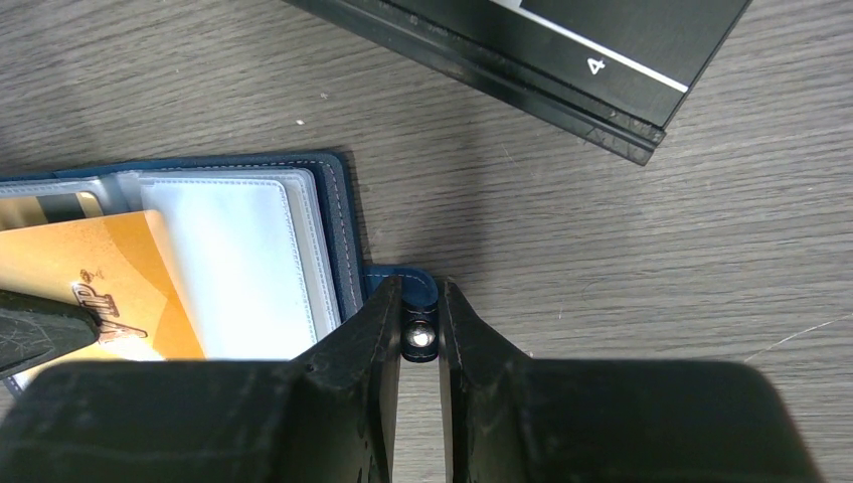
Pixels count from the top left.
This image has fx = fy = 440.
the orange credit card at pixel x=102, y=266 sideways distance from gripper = 11 cm to the left
